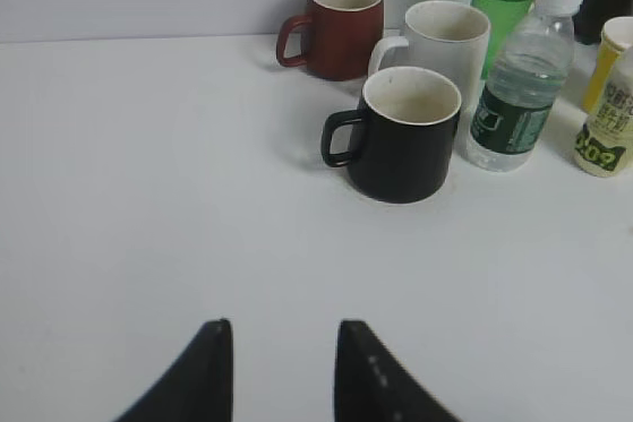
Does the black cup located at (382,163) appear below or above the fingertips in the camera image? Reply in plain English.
In the camera image, the black cup located at (382,163) is above the fingertips.
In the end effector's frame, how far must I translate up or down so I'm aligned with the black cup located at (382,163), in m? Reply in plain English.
For the arm to point straight at the black cup located at (382,163), its up/down shift in the tool frame is 0.05 meters down.
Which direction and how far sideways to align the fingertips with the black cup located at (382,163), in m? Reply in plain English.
The left-right offset of the black cup located at (382,163) with respect to the end effector is 0.09 meters right.
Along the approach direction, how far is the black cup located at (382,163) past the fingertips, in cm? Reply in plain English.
Counting only the direction the gripper points, the black cup located at (382,163) is ahead of the jaw tips by 35 centimeters.
